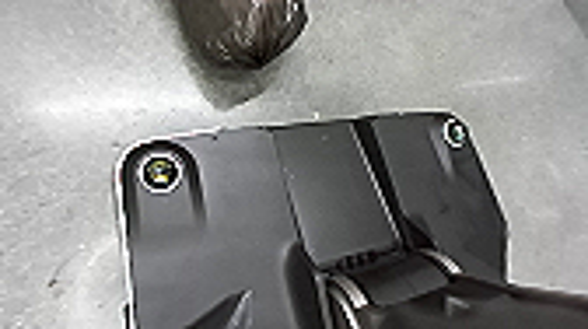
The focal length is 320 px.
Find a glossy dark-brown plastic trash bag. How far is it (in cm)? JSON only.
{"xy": [246, 29], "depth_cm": 64.4}
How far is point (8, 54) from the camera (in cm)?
66.8
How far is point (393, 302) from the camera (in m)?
0.36
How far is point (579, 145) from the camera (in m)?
1.30
